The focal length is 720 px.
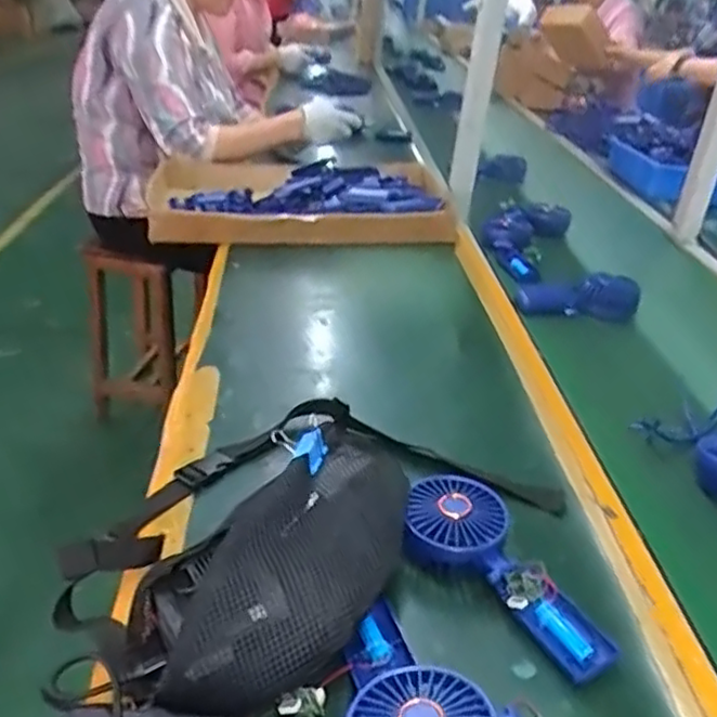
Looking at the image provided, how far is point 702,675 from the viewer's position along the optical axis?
51.2 cm

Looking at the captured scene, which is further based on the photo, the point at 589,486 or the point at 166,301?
the point at 166,301

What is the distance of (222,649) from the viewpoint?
17.75 inches

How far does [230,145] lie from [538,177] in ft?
2.41

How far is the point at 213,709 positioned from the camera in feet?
1.47

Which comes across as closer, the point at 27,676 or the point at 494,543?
the point at 494,543

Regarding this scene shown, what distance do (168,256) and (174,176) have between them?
281mm

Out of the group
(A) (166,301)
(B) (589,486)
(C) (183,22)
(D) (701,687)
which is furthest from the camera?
(A) (166,301)

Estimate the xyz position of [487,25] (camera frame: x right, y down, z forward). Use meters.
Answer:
(0.222, -0.570, 1.234)

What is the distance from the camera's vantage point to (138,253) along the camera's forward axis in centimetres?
170.8

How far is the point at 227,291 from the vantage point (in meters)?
1.03

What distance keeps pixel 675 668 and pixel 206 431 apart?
46.4cm

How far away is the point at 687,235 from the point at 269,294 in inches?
34.80

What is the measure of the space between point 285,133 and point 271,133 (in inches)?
1.46

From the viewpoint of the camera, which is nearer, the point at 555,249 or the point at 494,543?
the point at 494,543

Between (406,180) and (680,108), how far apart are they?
1.43m

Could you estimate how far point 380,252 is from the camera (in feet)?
3.90

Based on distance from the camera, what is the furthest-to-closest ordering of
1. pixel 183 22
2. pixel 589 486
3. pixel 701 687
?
pixel 183 22
pixel 589 486
pixel 701 687

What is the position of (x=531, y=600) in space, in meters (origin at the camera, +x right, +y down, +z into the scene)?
(0.129, 0.181, 0.539)

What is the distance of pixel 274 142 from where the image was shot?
155.6 cm

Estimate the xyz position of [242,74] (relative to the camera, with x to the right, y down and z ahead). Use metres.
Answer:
(-0.441, -1.076, 2.726)

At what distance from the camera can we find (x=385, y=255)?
119.3 centimetres

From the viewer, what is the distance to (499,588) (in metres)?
0.55
